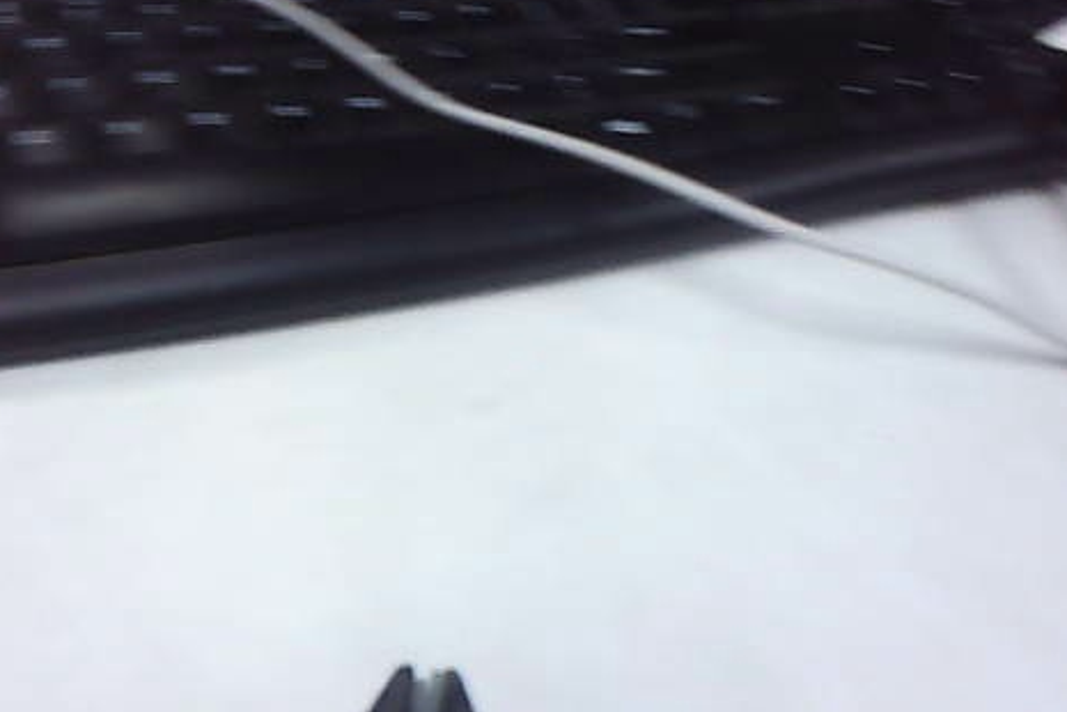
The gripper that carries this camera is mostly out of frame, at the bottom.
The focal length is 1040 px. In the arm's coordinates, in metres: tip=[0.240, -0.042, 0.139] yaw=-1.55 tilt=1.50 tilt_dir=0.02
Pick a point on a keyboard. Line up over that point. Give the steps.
Keyboard: pixel (347, 74)
Spot straight below the gripper: below the picture
Gap right in the picture ~ -0.039 m
Gap up in the picture ~ 0.190 m
Picture right, in the arm's axes = (cos(yaw), sin(yaw)) = (cos(-1.55), sin(-1.55)) = (0.021, -1.000)
Picture up, in the arm's axes = (-sin(yaw), cos(yaw)) = (1.000, 0.021)
Move = gap right * picture right + gap up * picture up = -0.039 * (0.021, -1.000) + 0.190 * (1.000, 0.021) = (0.189, 0.043) m
Target = tip + move = (0.240, -0.042) + (0.189, 0.043) = (0.429, 0.001) m
Length of the move = sqrt(0.189**2 + 0.043**2) = 0.194 m
Lined up before the move (within 0.02 m)? 0.194 >= 0.02, so no
